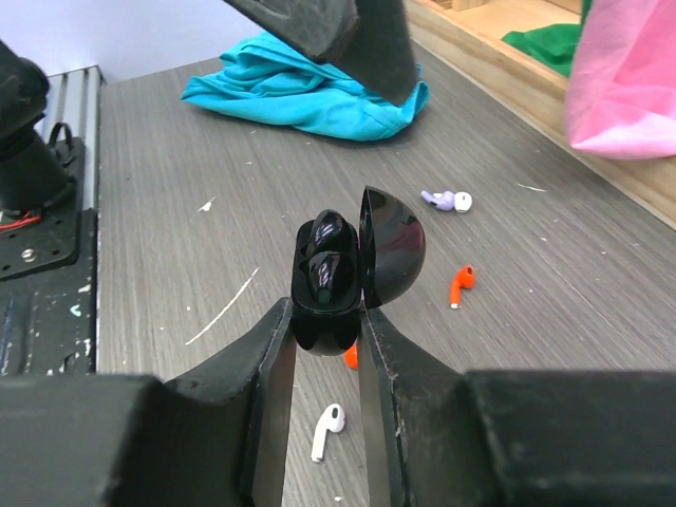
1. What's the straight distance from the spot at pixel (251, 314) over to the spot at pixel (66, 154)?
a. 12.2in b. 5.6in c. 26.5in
a. 12.2in
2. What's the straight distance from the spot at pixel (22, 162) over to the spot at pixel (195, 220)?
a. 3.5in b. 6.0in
b. 6.0in
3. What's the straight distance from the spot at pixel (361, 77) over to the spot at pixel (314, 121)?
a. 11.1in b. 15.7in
a. 11.1in
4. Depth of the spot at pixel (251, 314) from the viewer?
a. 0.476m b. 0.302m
b. 0.302m
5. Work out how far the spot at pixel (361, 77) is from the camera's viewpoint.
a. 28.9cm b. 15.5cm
b. 15.5cm
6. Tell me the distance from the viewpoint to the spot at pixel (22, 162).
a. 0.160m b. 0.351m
b. 0.351m
